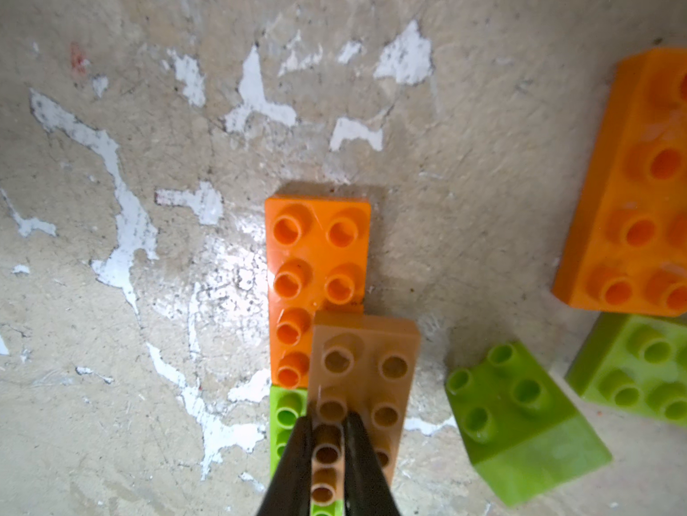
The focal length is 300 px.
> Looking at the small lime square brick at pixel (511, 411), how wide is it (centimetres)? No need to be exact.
Probably around 3 centimetres.
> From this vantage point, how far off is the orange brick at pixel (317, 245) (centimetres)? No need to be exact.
The camera is 9 centimetres from the orange brick at pixel (317, 245).
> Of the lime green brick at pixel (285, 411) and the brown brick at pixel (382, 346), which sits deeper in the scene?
My answer is the lime green brick.
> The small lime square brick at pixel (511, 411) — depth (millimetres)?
It's about 87 millimetres away.
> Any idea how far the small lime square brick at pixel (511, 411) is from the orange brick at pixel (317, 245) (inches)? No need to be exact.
About 3 inches apart.
